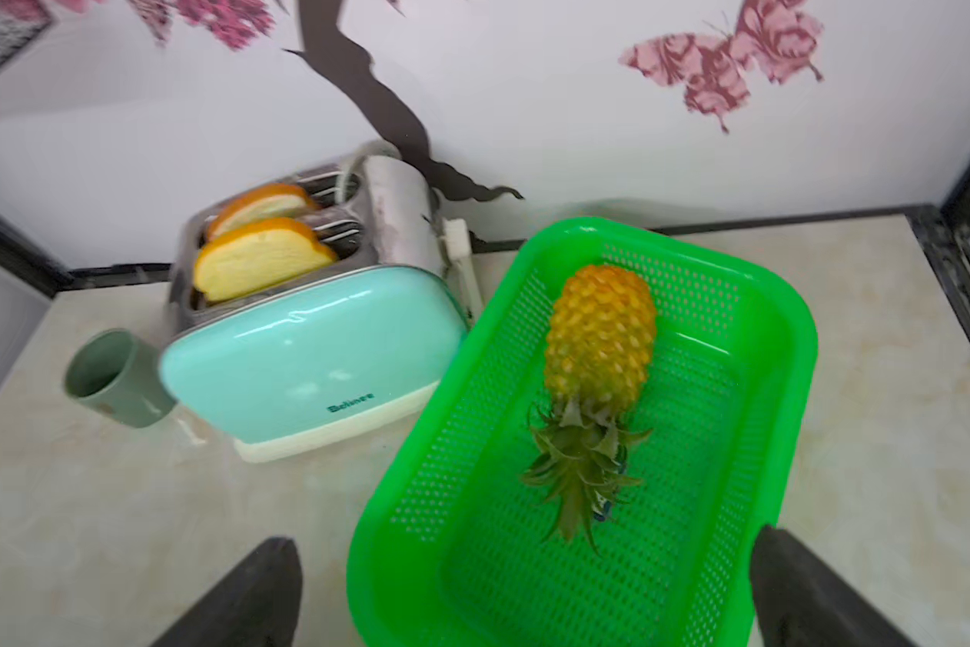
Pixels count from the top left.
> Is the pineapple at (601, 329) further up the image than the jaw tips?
yes
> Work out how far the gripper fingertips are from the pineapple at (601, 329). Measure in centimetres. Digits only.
36.3
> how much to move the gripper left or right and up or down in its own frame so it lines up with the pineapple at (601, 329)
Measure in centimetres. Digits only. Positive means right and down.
6.3, 15.6
